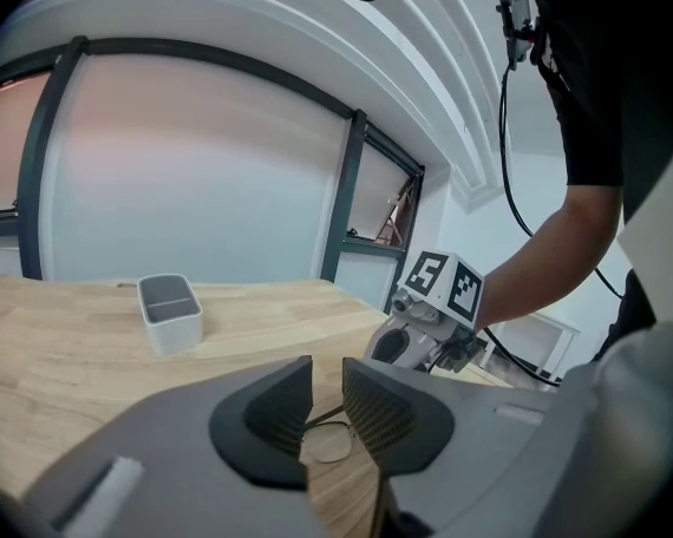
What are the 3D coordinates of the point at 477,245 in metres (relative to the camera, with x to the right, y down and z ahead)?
(1.833, -0.300, 1.992)

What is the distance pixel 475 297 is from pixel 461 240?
2447 millimetres

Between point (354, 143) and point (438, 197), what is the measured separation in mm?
969

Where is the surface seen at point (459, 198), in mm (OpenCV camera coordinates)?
(1441, -815, 1788)

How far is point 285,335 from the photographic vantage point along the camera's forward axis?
1.115 ft

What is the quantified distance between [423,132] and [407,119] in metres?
0.180

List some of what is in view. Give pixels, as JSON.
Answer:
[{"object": "table stand dark-framed windows", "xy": [344, 196]}]

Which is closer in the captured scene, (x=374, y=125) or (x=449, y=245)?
(x=374, y=125)

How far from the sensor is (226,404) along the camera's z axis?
51 millimetres

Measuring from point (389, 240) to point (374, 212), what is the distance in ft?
1.282

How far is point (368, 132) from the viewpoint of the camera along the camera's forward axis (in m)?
1.108

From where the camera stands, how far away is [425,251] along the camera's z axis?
0.220 m

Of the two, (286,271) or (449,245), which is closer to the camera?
(286,271)

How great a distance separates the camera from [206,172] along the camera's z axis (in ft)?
2.167

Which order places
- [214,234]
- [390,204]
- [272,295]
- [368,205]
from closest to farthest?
[272,295] < [214,234] < [368,205] < [390,204]

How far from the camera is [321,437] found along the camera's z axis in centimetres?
15.9

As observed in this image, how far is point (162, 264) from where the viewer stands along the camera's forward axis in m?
0.637

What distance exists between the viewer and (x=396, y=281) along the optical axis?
6.022 ft
